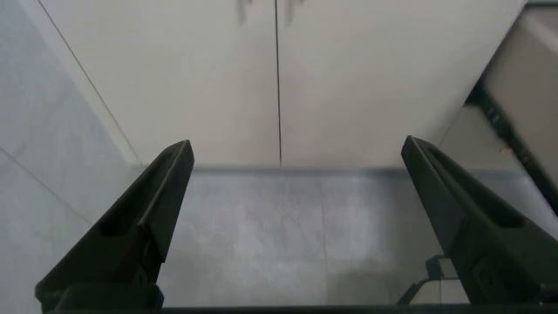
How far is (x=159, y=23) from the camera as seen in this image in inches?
19.17

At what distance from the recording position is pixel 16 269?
0.48 meters

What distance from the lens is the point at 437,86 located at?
582 mm

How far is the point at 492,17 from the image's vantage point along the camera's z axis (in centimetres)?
47.4

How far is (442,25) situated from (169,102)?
0.54 meters

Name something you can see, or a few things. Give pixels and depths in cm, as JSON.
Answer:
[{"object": "floor", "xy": [288, 228], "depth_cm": 76.6}]

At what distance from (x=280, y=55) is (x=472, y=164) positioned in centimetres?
60.5

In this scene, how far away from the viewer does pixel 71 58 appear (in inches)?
21.20

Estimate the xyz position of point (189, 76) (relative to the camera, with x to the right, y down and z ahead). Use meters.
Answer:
(-0.176, -0.164, 0.567)

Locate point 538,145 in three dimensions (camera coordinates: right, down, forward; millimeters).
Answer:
(418, -21, 455)

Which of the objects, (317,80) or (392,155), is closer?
(317,80)

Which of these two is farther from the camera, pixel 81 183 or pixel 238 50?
pixel 81 183

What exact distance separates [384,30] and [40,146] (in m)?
0.65

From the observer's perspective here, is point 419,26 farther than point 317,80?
No

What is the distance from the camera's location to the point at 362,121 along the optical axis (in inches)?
25.91

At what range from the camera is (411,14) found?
47.2 cm

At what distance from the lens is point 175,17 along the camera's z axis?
0.48m

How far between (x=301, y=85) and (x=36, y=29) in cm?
48.3
